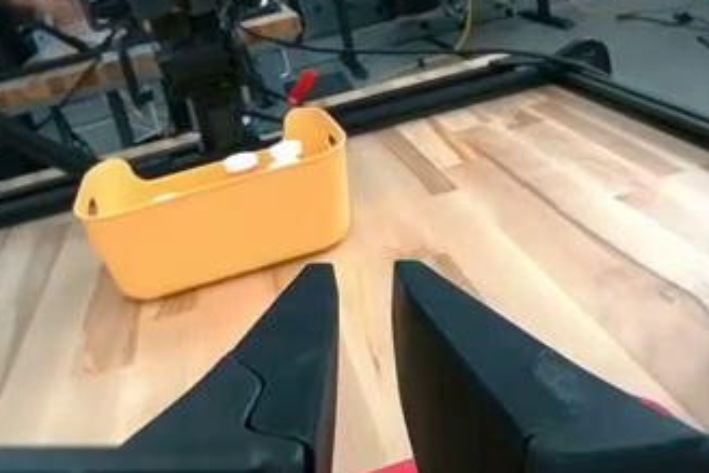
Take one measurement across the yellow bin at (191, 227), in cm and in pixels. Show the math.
True size ≈ 18.3 cm
Edge pixels: (91, 240), (347, 170)
Size in the image = √((347 − 91)² + (240 − 170)²) = 265 px
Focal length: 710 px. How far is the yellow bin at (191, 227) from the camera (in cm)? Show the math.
Distance from the camera = focal length × true size / size in the image = 710 × 18.3 / 265 = 49.0 cm
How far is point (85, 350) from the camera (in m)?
0.468
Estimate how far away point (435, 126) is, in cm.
72.8
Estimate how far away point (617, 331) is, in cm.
36.7
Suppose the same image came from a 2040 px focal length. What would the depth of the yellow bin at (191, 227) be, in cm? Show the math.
Distance from the camera = focal length × true size / size in the image = 2040 × 18.3 / 265 = 140.9 cm
